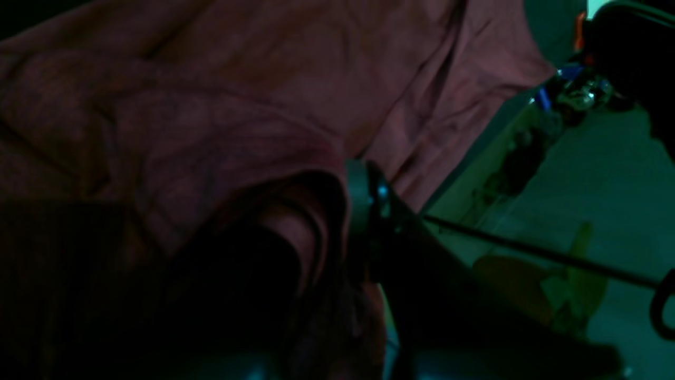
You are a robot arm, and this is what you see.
sensor-to-spot at (514, 142) distance	2780 millimeters.
the spot at (556, 281) depth (from camera)	1223 millimeters.
distance camera to the spot at (588, 130)	3543 millimeters.
far object the spot at (178, 81) vs the spot at (319, 55)	The spot at (319, 55).
